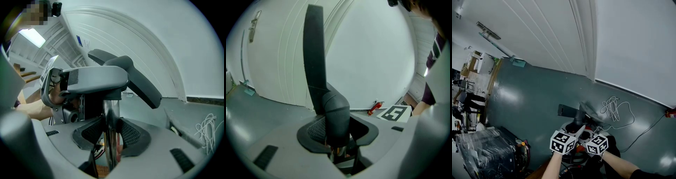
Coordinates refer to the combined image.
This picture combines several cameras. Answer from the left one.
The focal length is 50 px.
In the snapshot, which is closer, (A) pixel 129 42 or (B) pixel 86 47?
(A) pixel 129 42

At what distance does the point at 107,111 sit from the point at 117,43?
2.121 ft

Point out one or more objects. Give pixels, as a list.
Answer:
- wand (111, 143)

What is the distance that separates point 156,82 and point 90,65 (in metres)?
2.431

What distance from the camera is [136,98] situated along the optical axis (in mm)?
1226

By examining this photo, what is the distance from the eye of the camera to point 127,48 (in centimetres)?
44.1

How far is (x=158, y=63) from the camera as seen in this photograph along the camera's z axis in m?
0.344

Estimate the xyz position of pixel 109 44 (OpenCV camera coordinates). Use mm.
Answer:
(-33, -555, 515)

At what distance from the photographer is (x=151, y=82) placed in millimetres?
573

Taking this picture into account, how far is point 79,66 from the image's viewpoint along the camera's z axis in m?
2.011

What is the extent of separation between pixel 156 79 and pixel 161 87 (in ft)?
0.411

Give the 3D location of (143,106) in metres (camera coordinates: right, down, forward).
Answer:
(0.550, 0.294, 0.835)

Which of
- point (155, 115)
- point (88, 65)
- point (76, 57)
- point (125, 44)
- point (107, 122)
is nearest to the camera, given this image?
point (107, 122)

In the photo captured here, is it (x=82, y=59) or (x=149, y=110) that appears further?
(x=82, y=59)

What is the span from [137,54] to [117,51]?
0.252 meters

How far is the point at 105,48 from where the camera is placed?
626 millimetres

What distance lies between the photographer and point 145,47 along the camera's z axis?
317 millimetres

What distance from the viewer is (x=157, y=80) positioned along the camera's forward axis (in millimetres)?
480
